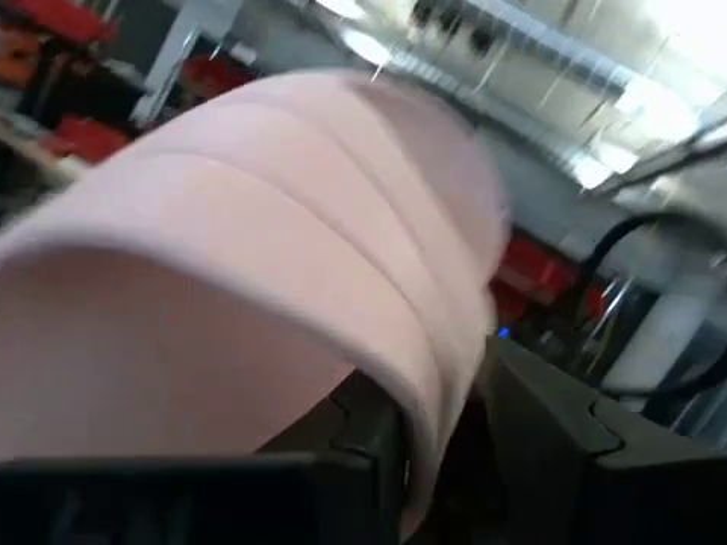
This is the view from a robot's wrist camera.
Give the depth of point column 226, row 246 relative to the camera.
(A) 8.3cm (B) 5.1cm

(A) 8.3cm

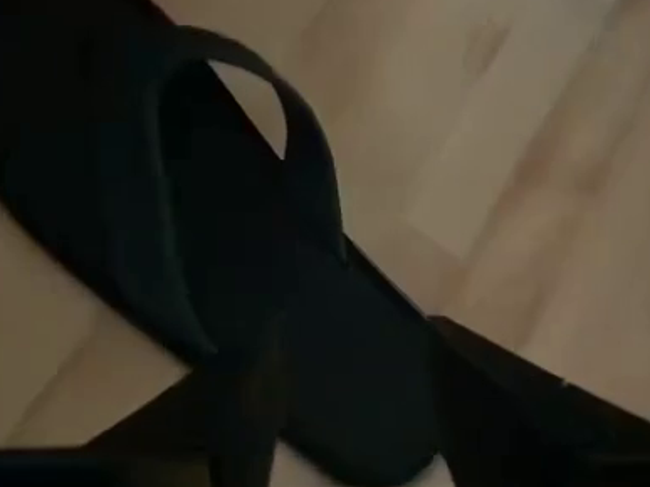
Give the depth of point column 68, row 83 relative to the camera.
(A) 23.6cm (B) 10.7cm (C) 15.9cm

(A) 23.6cm

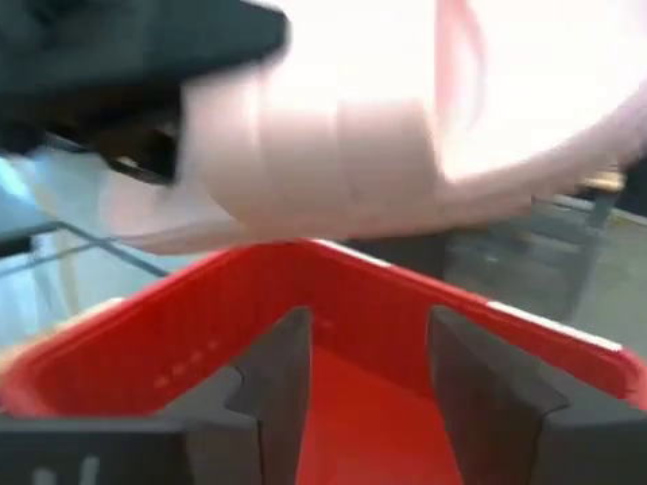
Give the depth of point column 394, row 442 relative to the camera.
(A) 20.8cm (B) 57.1cm (C) 12.6cm (D) 34.5cm

(B) 57.1cm

